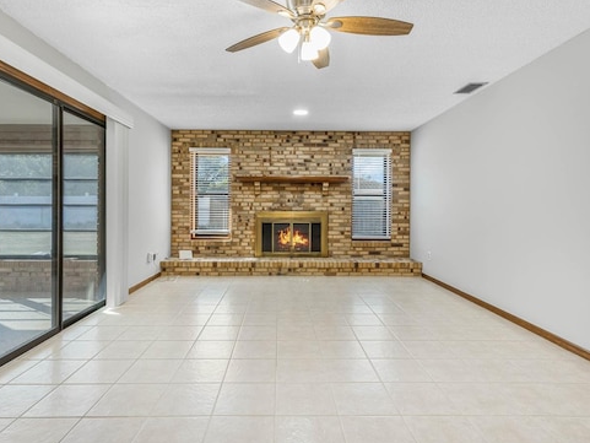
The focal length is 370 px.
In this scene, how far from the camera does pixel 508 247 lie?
380 cm

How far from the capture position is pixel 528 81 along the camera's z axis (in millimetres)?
3437

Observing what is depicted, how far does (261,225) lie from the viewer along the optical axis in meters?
6.45

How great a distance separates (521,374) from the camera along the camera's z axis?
8.52 feet

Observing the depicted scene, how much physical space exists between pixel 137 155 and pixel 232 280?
229 cm

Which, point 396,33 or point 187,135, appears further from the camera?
point 187,135

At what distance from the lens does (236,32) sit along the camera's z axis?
2.74 m

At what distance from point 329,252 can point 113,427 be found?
4.91 metres

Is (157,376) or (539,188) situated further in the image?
(539,188)

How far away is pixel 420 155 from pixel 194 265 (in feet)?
13.4

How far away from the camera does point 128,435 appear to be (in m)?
1.87

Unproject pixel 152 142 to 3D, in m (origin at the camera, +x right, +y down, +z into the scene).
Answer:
(-2.13, -1.18, 5.44)

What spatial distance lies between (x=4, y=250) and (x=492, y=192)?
14.8 ft

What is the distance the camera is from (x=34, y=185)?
9.60 feet

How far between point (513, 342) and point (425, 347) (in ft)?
2.59

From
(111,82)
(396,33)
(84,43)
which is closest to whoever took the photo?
(396,33)

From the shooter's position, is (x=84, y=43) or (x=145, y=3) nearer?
(x=145, y=3)

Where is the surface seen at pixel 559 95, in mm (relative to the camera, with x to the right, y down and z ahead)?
(2182, -1045, 3070)

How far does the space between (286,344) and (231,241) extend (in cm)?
358

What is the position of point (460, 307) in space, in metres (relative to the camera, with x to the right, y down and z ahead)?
(1.89, 0.97, 4.30)

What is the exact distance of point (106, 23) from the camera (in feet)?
8.46

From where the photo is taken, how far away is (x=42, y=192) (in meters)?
3.01

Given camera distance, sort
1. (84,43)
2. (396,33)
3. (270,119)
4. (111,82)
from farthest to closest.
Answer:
(270,119), (111,82), (84,43), (396,33)
